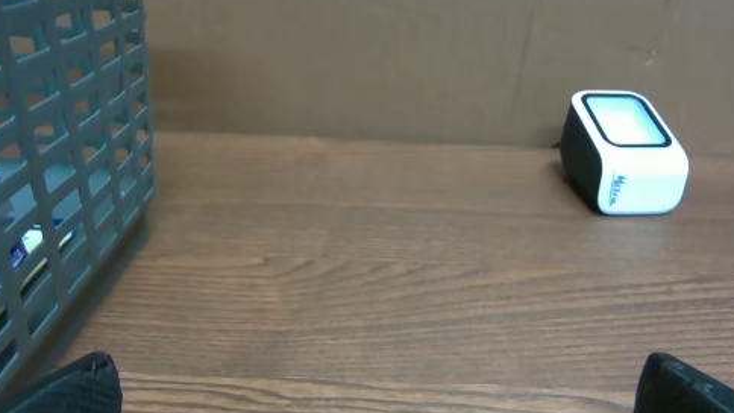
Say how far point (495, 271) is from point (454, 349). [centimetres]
Around 9.8cm
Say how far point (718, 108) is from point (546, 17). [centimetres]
Around 24.9cm
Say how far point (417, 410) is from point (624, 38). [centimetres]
Around 48.7cm
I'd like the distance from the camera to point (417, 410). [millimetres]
Around 284mm
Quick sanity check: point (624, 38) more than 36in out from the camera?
Nope
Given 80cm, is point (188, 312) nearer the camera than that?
Yep
